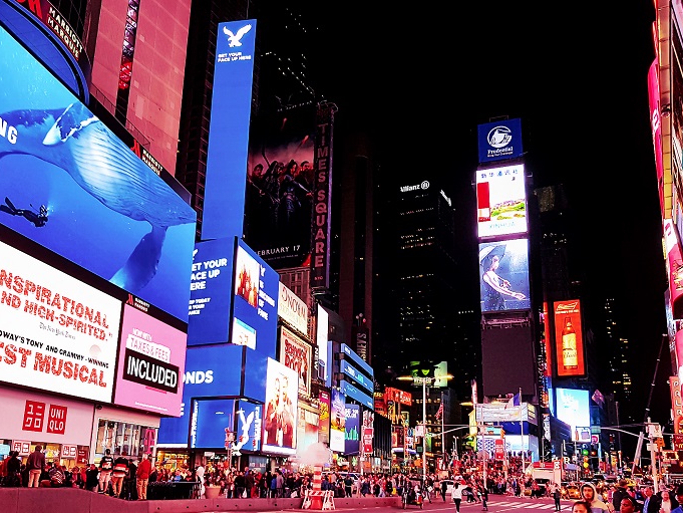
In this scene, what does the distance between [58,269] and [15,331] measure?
290cm

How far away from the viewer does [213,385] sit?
4358cm

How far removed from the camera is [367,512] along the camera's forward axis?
91.0 ft

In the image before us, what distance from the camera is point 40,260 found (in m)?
21.6

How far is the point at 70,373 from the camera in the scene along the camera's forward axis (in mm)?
22929

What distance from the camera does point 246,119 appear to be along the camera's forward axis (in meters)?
50.6

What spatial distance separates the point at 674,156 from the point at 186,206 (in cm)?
2181

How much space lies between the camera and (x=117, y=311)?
85.2 feet

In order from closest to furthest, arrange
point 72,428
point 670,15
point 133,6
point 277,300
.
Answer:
point 670,15 → point 72,428 → point 133,6 → point 277,300

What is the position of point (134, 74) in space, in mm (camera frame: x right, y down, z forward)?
(-13046, -11460, 42086)

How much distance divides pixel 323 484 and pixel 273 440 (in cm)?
1867

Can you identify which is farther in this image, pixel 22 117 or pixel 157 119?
pixel 157 119

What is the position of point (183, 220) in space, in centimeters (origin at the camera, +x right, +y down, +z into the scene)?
(-758, -173, 3189)

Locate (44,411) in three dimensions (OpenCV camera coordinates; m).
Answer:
(-10.06, 5.23, 22.54)

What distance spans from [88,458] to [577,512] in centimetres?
2193

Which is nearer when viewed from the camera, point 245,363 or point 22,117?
point 22,117

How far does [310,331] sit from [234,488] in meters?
37.3

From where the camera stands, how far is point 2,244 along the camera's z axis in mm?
19903

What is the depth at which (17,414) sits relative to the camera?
69.4 feet

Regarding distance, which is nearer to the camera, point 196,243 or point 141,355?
point 141,355

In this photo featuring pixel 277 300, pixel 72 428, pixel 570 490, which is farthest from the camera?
pixel 277 300

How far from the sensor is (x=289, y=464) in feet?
177

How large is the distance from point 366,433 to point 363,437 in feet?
1.64
